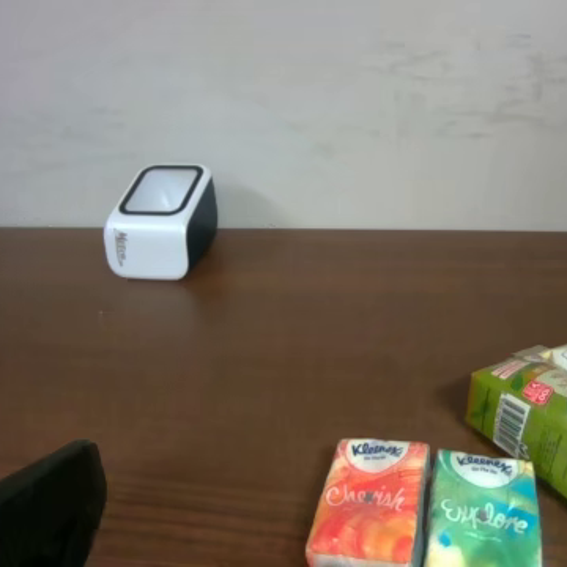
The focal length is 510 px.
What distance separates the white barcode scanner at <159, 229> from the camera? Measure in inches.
19.9 inches
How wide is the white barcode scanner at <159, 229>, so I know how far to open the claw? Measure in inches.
4.7 inches
